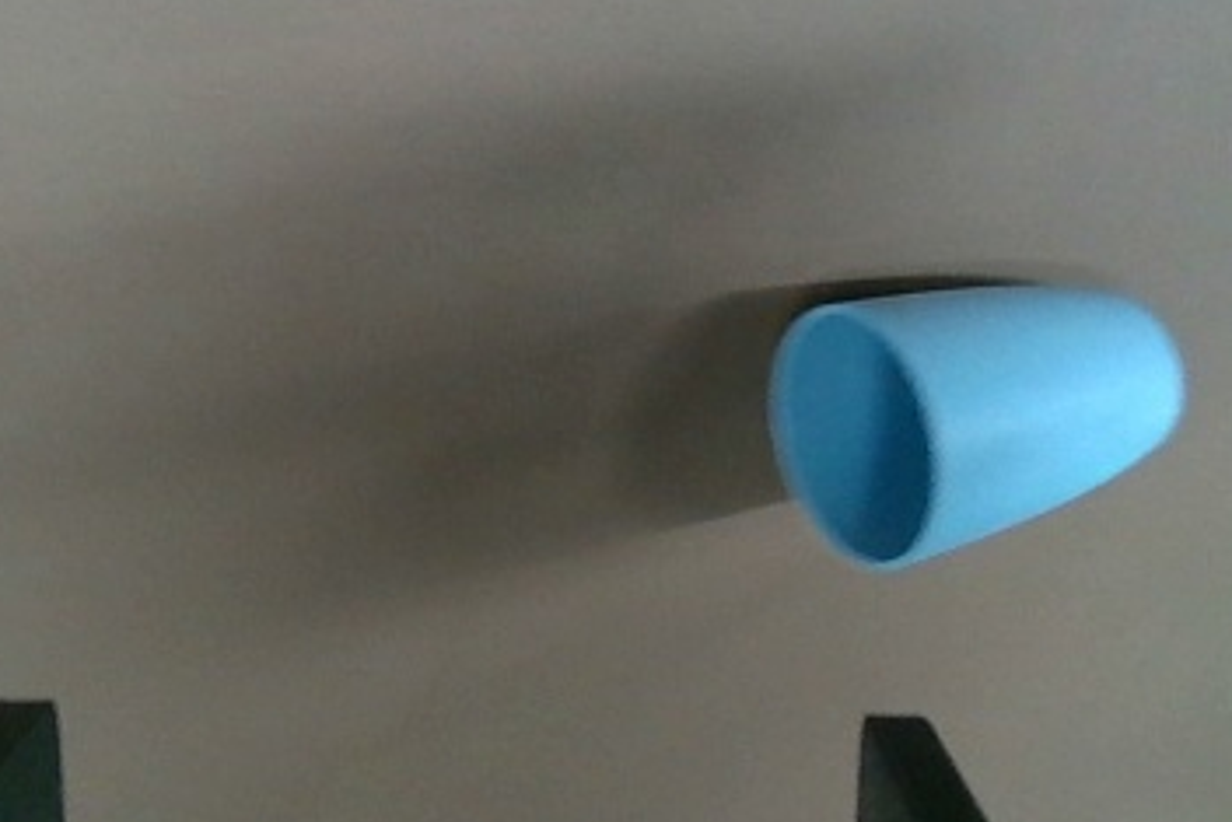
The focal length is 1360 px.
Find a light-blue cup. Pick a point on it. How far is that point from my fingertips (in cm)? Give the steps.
Where the fingertips would meet: pixel (461, 790), depth ≈ 16.4 cm
Light-blue cup: pixel (936, 417), depth ≈ 36.1 cm
Ahead = object depth − fingertip depth = 36.1 − 16.4 = 19.7 cm
Right of the fingertips ≈ 11.4 cm
Down from the fingertips ≈ -2.5 cm
Total distance = √(ahead² + right² + down²) = √(19.7² + 11.4² + (-2.5)²) = 22.9 cm
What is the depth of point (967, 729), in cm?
51.6
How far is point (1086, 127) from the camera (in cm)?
42.5
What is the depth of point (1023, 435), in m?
0.374
